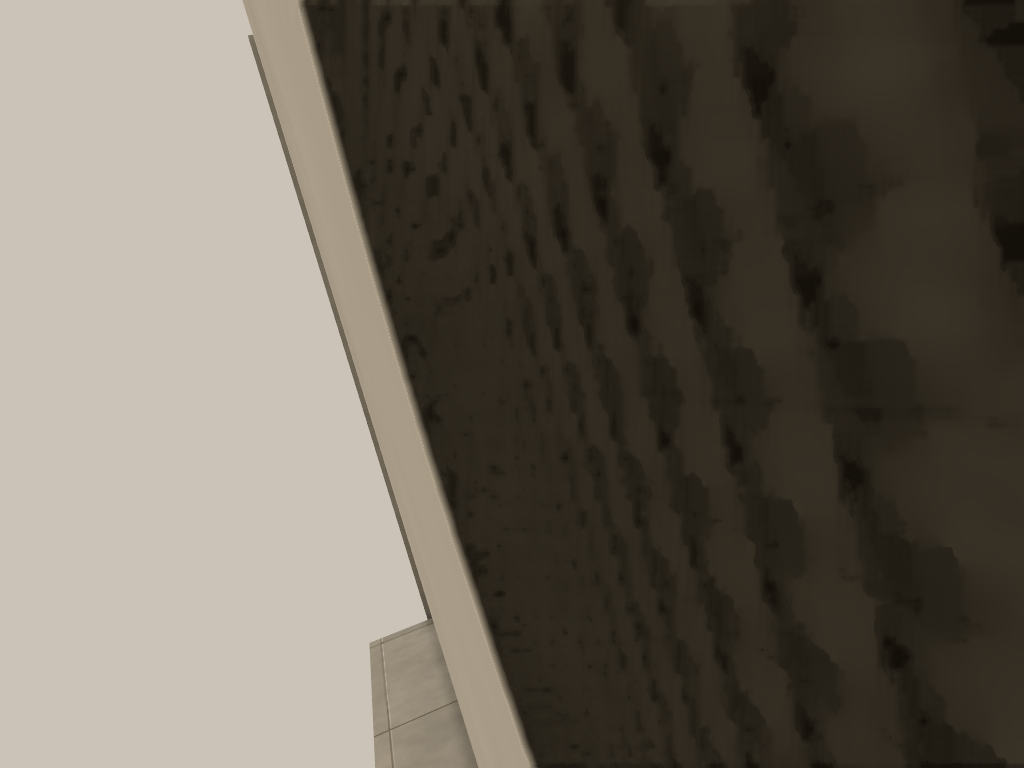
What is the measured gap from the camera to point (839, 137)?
3.64 inches

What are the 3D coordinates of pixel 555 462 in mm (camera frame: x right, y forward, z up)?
(22, 299, -40)

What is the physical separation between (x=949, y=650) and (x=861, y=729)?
0.042m

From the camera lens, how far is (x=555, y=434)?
285mm

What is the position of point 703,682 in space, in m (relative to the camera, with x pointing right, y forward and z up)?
(0.067, 0.204, -0.104)

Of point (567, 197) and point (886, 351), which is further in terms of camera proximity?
point (567, 197)

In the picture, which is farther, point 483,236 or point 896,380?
point 483,236

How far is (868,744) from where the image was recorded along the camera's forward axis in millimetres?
129

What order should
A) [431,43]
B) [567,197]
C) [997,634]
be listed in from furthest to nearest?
1. [431,43]
2. [567,197]
3. [997,634]

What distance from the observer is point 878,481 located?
105mm

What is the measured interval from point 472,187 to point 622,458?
163 millimetres

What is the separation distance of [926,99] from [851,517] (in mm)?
74

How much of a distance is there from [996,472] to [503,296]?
23.6 centimetres

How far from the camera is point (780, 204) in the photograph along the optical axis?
108mm

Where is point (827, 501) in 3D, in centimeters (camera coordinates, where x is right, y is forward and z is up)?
(6.4, 11.9, -2.4)

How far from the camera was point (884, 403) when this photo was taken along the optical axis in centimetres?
9.9

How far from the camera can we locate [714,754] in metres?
0.213

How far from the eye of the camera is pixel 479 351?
0.396 m

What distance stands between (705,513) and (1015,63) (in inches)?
4.90

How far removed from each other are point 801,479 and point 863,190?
0.200 ft

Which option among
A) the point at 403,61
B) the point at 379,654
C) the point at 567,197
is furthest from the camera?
the point at 379,654

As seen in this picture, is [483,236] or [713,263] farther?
[483,236]

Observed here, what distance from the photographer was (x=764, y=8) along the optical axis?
0.324ft
